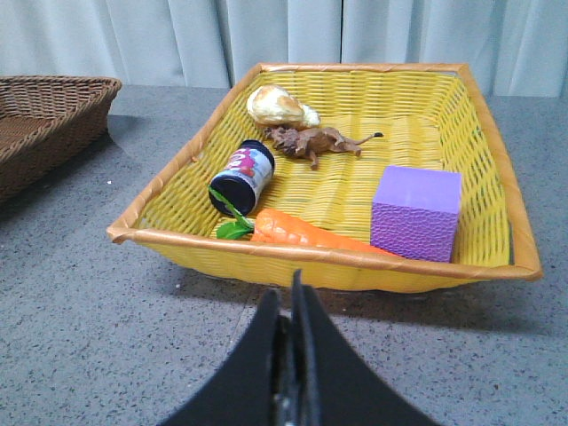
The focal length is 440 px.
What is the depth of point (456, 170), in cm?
44.2
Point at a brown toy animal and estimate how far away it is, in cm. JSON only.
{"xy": [300, 144], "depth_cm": 49.1}
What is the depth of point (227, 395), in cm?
6.9
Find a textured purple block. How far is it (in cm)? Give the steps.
Position in the image: (417, 200)
Opposite edges: (372, 208), (457, 218)
Size in pixels = sqrt((457 - 372)**2 + (218 - 208)**2) = 86 px
Real size ~ 5.9 cm
Distance from the camera = focal length * real size / size in pixels = 440 * 5.9 / 86 = 30.2 cm
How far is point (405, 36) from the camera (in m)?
0.68
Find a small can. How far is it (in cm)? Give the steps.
Position in the image: (247, 172)
Opposite edges: (229, 160), (263, 187)
Size in pixels = sqrt((263 - 229)**2 + (187 - 160)**2) = 43 px
Real size ~ 4.4 cm
Distance from the camera = focal length * real size / size in pixels = 440 * 4.4 / 43 = 45.0 cm
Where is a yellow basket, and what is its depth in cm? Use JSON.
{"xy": [429, 108], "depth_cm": 57.9}
